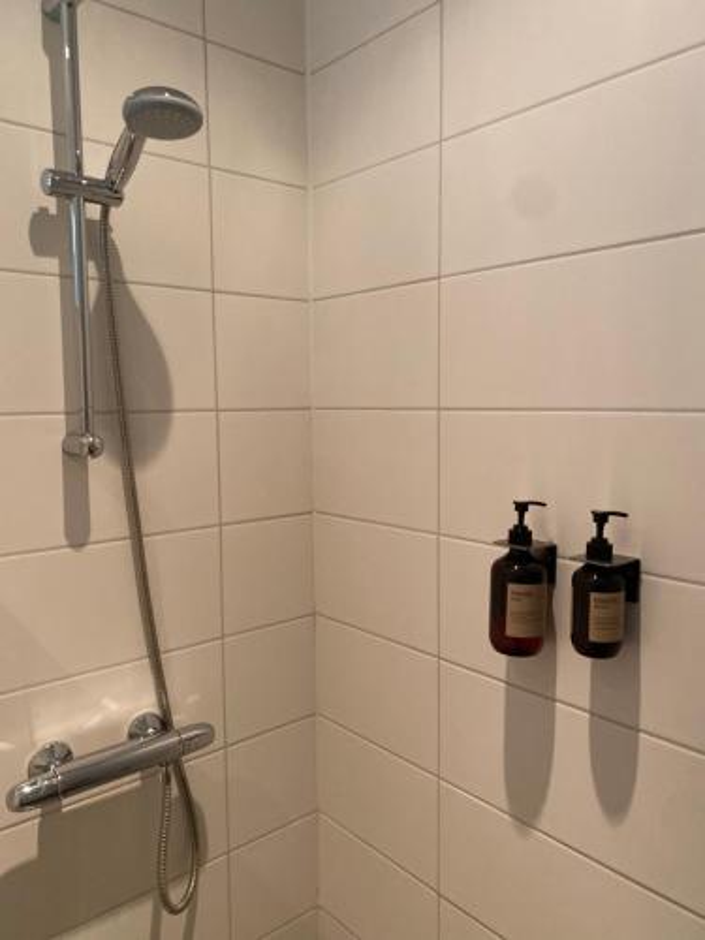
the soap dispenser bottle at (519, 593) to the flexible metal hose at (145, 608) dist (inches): 22.5
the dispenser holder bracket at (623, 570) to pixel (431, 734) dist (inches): 18.3
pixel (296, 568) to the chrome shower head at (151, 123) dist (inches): 30.9
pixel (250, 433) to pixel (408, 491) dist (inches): 11.4
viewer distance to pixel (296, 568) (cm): 167.2
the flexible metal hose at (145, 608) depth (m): 1.457
